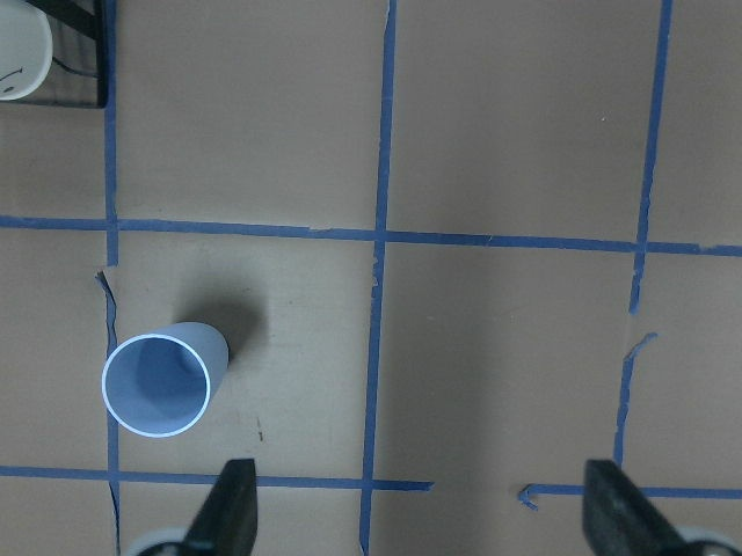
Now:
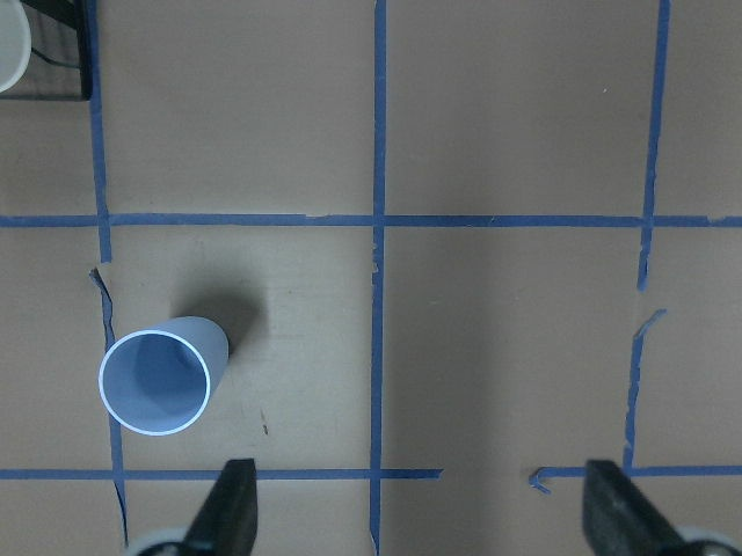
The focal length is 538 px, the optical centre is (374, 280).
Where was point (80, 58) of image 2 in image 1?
[98, 67]
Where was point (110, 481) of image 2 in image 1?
[105, 481]
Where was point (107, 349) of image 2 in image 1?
[110, 351]
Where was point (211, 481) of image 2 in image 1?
[205, 485]
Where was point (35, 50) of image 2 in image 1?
[55, 59]
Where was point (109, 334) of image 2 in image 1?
[112, 336]
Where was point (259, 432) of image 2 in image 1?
[254, 438]
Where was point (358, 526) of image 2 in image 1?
[348, 536]
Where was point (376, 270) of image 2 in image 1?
[375, 284]
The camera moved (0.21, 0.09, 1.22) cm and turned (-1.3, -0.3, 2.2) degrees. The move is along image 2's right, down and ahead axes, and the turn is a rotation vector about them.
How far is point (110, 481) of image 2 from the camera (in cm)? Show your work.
In image 1: (105, 481)
Lens distortion: small
Without the rotation = (105, 481) rotated by (1.3, 0.3, -2.2) degrees = (118, 477)
Parallax in x = 118 − 110 = 8 px, too small to triangulate
Estimated depth ≈ 50.2 cm
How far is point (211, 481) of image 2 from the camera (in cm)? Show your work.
In image 1: (205, 485)
Lens distortion: small
Without the rotation = (205, 485) rotated by (1.3, 0.3, -2.2) degrees = (217, 477)
Parallax in x = 217 − 211 = 6 px, too small to triangulate
Estimated depth ≈ 50.5 cm
